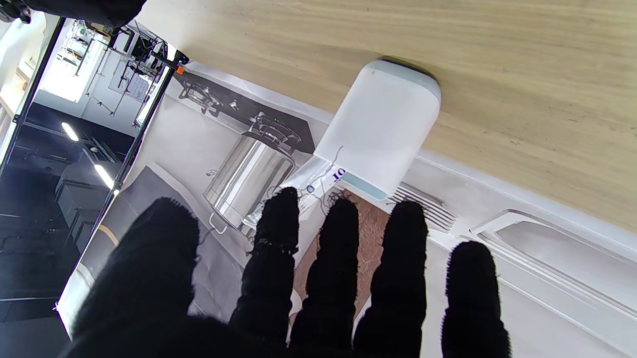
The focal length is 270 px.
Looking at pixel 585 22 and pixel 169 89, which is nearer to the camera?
pixel 585 22

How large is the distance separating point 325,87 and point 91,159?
17.258 ft

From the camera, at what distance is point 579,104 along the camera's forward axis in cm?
18.4

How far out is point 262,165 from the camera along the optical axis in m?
0.731

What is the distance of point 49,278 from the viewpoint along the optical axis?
319.5 cm

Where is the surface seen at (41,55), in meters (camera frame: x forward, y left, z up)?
(1.144, 1.166, 0.577)

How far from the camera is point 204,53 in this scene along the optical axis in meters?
0.767

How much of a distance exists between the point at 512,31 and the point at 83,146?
235.51 inches

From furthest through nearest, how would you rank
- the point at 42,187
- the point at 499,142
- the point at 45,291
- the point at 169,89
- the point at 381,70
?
the point at 42,187
the point at 45,291
the point at 169,89
the point at 499,142
the point at 381,70

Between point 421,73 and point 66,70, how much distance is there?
5761 millimetres

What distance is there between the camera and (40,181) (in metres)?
3.935

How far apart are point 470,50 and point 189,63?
1.059 m

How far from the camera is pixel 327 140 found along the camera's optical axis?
0.275m

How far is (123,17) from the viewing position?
0.992 ft

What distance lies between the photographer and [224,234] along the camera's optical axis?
736mm

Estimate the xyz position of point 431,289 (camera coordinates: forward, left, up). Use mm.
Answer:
(509, -224, -188)

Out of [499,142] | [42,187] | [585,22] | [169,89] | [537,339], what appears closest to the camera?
[585,22]

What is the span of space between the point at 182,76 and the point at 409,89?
100.1cm

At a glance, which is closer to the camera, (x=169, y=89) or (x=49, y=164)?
(x=169, y=89)

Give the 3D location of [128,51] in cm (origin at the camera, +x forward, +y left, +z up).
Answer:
(427.7, 292.5, 218.5)

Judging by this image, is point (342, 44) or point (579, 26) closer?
point (579, 26)

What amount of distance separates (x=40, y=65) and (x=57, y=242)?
3.453 metres

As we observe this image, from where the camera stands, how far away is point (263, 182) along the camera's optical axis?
0.713 meters
